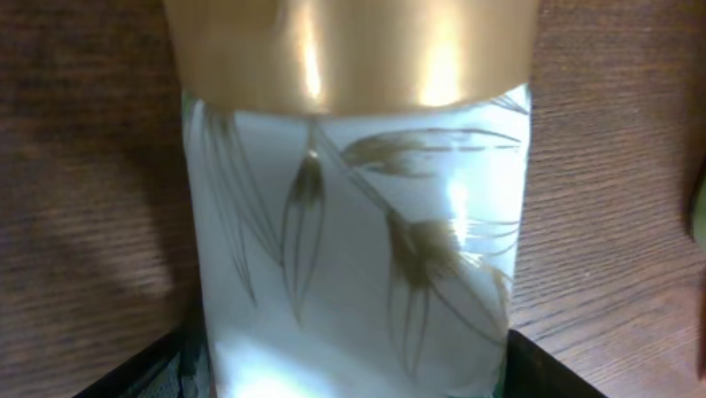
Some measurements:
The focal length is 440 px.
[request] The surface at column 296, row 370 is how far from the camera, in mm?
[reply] It's about 78 mm away.
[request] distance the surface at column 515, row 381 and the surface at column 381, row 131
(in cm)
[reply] It comes to 5.6 cm.
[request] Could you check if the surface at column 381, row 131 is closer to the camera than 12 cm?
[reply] Yes
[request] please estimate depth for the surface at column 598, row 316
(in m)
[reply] It's roughly 0.170 m from the lens.
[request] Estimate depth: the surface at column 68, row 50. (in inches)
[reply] Roughly 2.7 in.
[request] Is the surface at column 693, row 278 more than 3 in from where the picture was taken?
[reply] Yes
